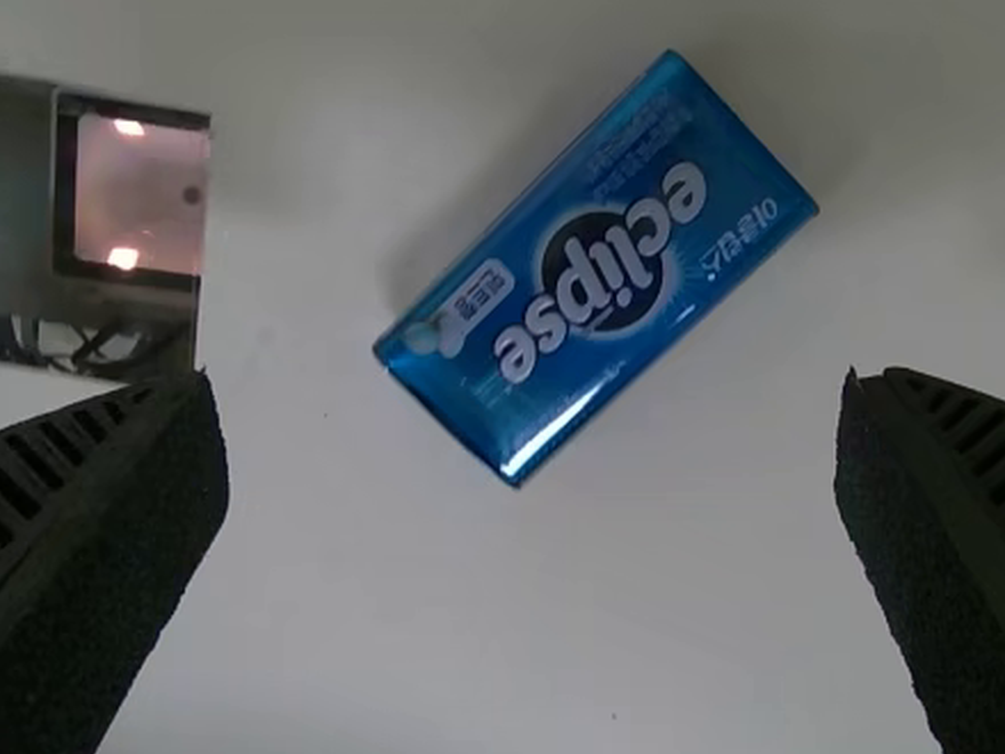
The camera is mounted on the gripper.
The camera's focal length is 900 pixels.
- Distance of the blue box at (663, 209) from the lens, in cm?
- Roughly 16 centimeters from the viewpoint.
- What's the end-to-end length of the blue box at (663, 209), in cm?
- That's around 8 centimeters.
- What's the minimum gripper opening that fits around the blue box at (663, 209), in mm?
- Maybe 37 millimeters.
